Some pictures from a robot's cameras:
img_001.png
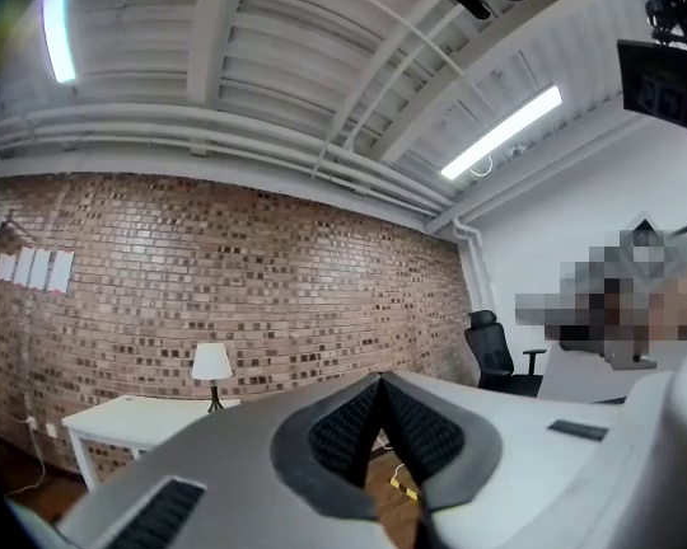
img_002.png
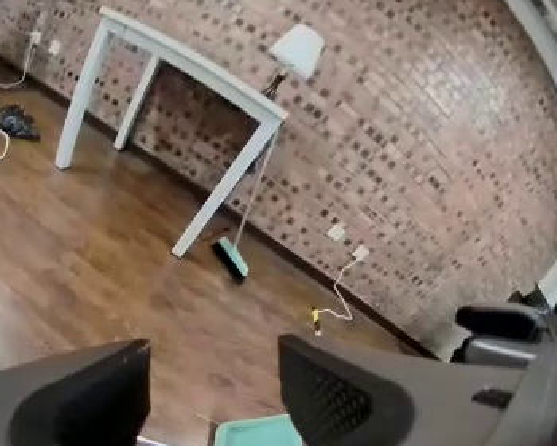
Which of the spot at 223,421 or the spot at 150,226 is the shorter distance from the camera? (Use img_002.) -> the spot at 223,421
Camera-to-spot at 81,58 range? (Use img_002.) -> about 97 centimetres
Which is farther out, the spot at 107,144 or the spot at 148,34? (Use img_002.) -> the spot at 107,144
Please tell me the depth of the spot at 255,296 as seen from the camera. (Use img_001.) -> about 127 centimetres
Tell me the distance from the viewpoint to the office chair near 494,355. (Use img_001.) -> about 133 centimetres
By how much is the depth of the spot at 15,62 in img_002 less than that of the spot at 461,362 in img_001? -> 114 centimetres
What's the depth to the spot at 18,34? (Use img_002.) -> about 76 centimetres
